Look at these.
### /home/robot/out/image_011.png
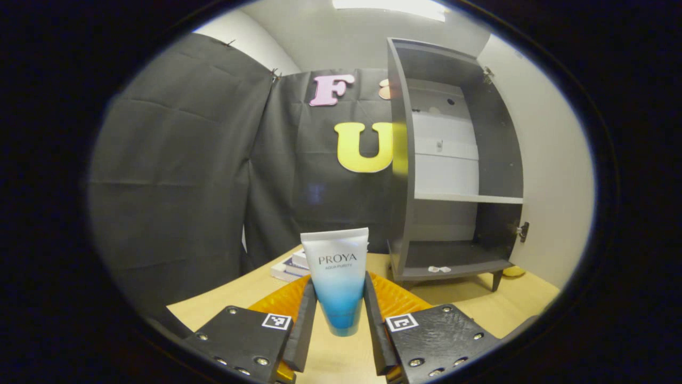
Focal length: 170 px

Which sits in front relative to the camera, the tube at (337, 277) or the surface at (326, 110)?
tube at (337, 277)
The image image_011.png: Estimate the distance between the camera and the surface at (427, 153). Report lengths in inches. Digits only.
24.9
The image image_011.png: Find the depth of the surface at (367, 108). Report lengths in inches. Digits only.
35.7
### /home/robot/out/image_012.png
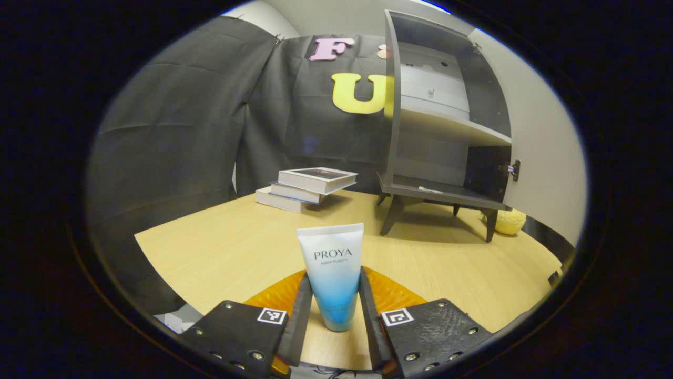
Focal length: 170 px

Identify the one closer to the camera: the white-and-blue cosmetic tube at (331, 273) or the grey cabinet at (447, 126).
white-and-blue cosmetic tube
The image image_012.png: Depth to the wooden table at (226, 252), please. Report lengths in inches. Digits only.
10.2
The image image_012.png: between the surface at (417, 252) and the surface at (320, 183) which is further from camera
surface at (320, 183)
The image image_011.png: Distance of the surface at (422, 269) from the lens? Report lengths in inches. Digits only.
13.8
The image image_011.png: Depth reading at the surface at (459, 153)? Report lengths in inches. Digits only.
23.3
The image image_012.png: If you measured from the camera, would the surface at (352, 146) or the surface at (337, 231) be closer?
surface at (337, 231)
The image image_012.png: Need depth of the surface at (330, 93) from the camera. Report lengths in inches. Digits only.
31.8
